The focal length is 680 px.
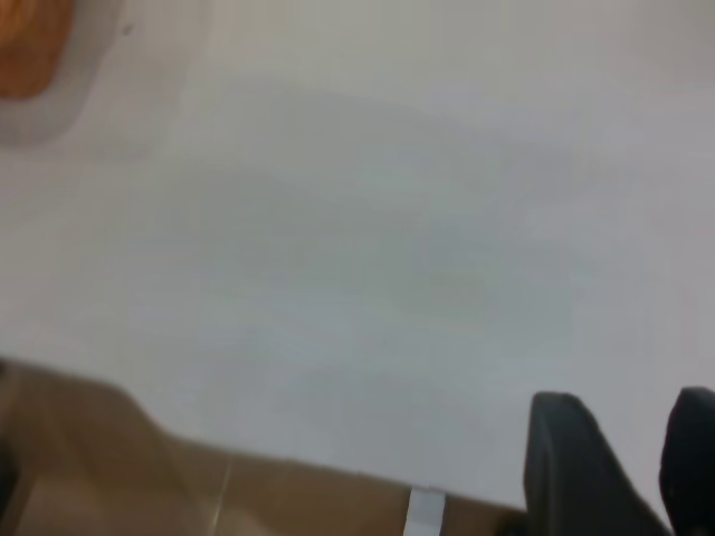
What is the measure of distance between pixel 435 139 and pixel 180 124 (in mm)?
179

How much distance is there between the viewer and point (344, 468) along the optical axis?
1.308ft

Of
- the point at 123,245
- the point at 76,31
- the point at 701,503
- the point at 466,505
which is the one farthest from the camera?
the point at 76,31

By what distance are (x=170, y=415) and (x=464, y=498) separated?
17.9cm

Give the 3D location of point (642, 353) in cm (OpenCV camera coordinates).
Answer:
(18.4, 5.1, 43.5)

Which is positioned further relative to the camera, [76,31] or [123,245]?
[76,31]

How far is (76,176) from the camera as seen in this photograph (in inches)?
17.99

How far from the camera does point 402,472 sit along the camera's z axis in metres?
0.400

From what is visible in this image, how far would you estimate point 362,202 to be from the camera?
46.2 cm

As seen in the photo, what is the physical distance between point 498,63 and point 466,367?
0.235 m

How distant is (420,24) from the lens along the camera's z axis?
517 mm

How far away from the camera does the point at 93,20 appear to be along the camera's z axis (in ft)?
1.645

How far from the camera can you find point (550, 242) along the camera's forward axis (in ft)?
1.504

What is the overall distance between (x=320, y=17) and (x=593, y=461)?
0.475 meters

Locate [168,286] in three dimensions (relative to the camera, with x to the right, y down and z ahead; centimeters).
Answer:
(-11.7, 0.8, 43.3)

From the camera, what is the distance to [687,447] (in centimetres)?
12.0

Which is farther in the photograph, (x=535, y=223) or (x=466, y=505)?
(x=535, y=223)
